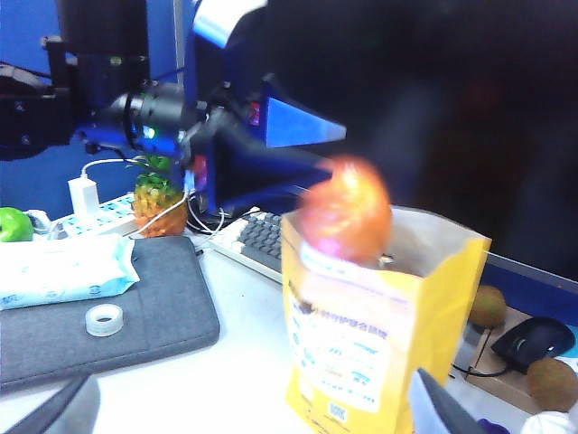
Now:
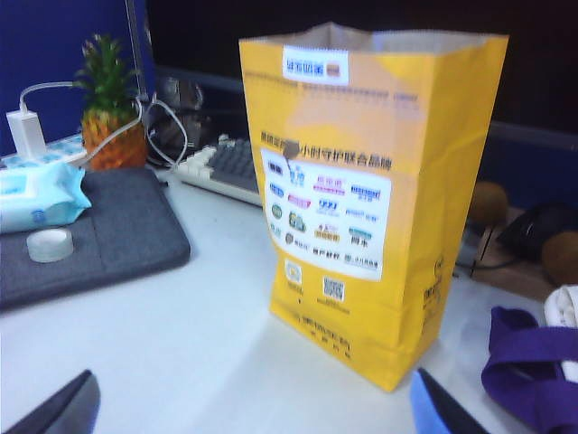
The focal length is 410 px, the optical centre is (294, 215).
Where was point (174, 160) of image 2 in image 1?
[211, 230]
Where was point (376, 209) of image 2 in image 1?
[373, 362]
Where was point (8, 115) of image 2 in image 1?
[70, 182]
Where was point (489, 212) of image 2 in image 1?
[489, 316]
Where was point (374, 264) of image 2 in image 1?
[371, 400]
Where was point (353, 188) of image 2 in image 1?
[355, 344]
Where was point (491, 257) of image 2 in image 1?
[484, 364]
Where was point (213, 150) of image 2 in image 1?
[245, 223]
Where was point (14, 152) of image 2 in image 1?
[72, 213]
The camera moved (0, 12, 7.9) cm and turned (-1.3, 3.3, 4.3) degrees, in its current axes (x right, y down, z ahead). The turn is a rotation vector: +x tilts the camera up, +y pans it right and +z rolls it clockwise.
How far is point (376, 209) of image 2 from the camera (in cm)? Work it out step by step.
In image 1: (373, 362)
Lens distortion: small
With the camera's turn undone = (373, 362) rotated by (1.3, -3.3, -4.3) degrees = (358, 345)
Disparity in y = 345 - 209 = 136 px
Pixels from centre = 345 - 215 = 130 px
Depth = (focal length · move down - pixels from centre · move ahead) / disparity = (410 · 12 - 130 · 7.9) / 136 = (4920 - 1027) / 136 = 3893 / 136 = 28.6 cm
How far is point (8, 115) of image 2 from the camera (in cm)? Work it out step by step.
In image 1: (70, 182)
Lens distortion: small
With the camera's turn undone = (70, 182) rotated by (1.3, -3.3, -4.3) degrees = (36, 190)
Disparity in y = 190 - 115 = 75 px
Pixels from centre = 190 - 215 = -25 px
Depth = (focal length · move down - pixels from centre · move ahead) / disparity = (410 · 12 - (-25) · 7.9) / 75 = (4920 - (-197.5)) / 75 = 5117.5 / 75 = 68.2 cm
